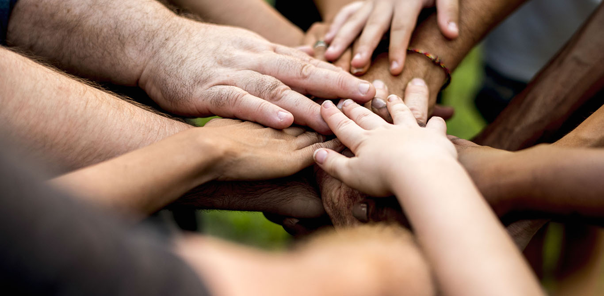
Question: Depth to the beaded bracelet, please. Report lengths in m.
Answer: Approx. 0.521 metres

